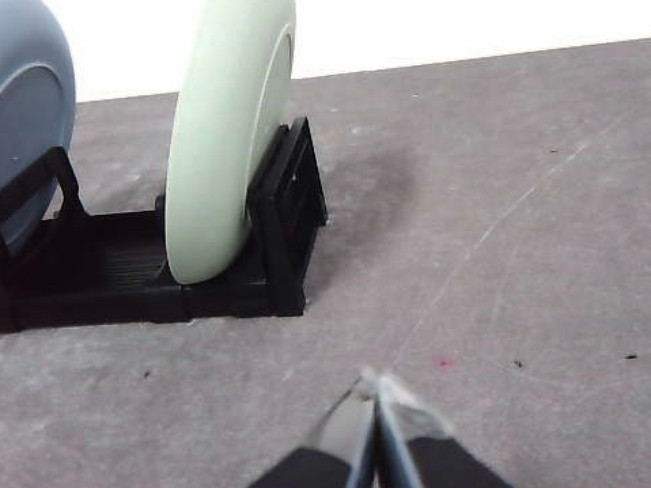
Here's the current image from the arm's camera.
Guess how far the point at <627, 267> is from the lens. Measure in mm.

About 342 mm

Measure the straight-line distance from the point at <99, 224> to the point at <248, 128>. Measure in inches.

About 8.6 in

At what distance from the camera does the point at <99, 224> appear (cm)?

About 47.3 cm

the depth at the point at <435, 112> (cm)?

About 60.6 cm

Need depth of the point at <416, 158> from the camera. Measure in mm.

About 523 mm

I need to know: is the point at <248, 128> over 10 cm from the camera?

Yep

